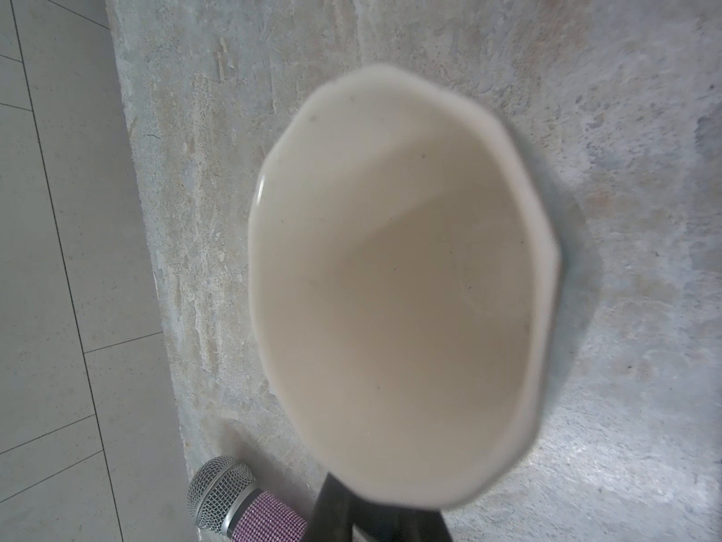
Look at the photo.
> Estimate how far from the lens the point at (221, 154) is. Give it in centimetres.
It's roughly 24.2 cm from the lens.
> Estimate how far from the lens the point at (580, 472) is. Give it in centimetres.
It's roughly 14.6 cm from the lens.
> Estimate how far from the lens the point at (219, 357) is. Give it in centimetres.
It's roughly 27.1 cm from the lens.
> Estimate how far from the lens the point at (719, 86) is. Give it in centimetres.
It's roughly 11.3 cm from the lens.
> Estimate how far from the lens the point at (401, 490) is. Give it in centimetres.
It's roughly 6.7 cm from the lens.
